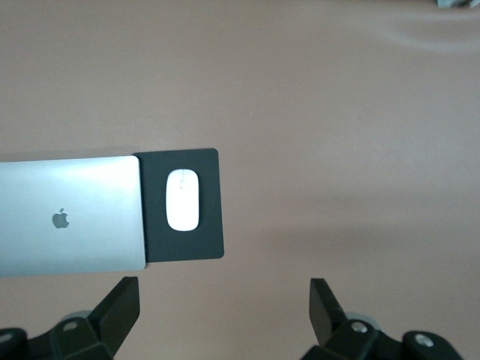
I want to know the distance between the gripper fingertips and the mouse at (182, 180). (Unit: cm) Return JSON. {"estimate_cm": 38.9}
